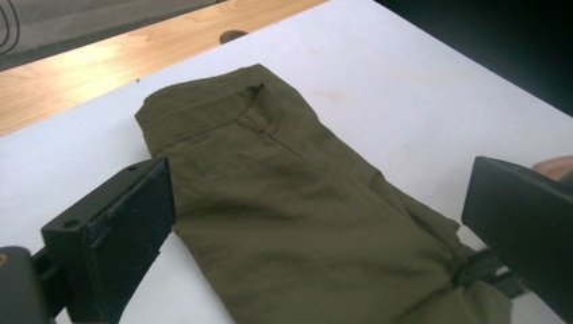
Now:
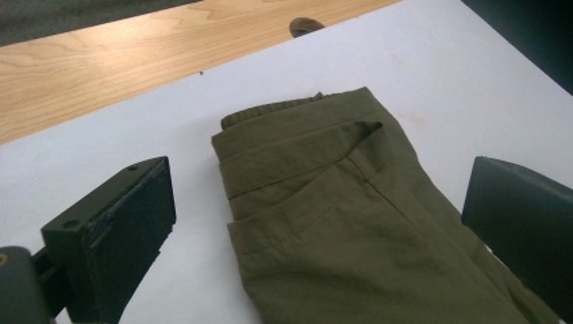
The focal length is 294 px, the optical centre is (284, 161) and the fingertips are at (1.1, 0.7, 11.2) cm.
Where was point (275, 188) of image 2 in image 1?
[184, 143]
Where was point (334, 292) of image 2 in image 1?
[244, 220]
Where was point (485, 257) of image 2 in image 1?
[384, 186]
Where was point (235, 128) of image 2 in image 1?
[148, 103]
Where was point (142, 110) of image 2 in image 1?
[87, 113]
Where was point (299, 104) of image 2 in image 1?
[200, 80]
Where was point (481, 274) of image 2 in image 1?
[376, 197]
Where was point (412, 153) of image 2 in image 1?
[311, 112]
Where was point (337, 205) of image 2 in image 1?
[238, 152]
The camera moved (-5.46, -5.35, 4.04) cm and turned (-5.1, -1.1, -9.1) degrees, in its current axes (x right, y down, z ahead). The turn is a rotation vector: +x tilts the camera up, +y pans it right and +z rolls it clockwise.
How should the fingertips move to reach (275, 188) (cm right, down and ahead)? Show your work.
In image 1: (184, 143)
Lens distortion: small
Corrected for the turn = (184, 143) rotated by (5.1, 1.1, 9.1) degrees = (195, 102)
Shift in y = 102 - 188 = -86 px
Pixels from centre = 102 - 161 = -59 px
Depth = (focal length * move down - pixels from centre * move ahead) / shift = (294 * (-5.35) - (-59) * 4.04) / (-86) = (-1572.9 - (-238.36)) / (-86) = -1334.54 / (-86) = 15.5 cm
Right of the camera = (x - centre x) * depth / focal length = (275 - 284) * 15.5 / 294 = -0.5 cm
Down from the camera = (y - centre y) * depth / focal length = (188 - 161) * 15.5 / 294 = 1.4 cm
From the fingertips = (right, down, depth) - fingertips = (-0.5, 1.4, 15.5) - (1.1, 0.7, 11.2) = (-1.6, 0.7, 4.3) cm
If I closed now, would that point be between the fingertips? no
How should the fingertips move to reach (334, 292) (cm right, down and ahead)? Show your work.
In image 1: (244, 220)
Lens distortion: small
Corrected for the turn = (244, 220) rotated by (5.1, 1.1, 9.1) degrees = (244, 187)
Shift in y = 187 - 292 = -105 px
Pixels from centre = 187 - 161 = 26 px
Depth = (focal length * move down - pixels from centre * move ahead) / shift = (294 * (-5.35) - 26 * 4.04) / (-105) = (-1572.9 - 105.04) / (-105) = -1677.94 / (-105) = 16.0 cm
Right of the camera = (x - centre x) * depth / focal length = (334 - 284) * 16.0 / 294 = 2.7 cm
Down from the camera = (y - centre y) * depth / focal length = (292 - 161) * 16.0 / 294 = 7.1 cm
From the fingertips = (right, down, depth) - fingertips = (2.7, 7.1, 16.0) - (1.1, 0.7, 11.2) = (1.6, 6.4, 4.8) cm
If I closed now, would that point be between the fingertips? no
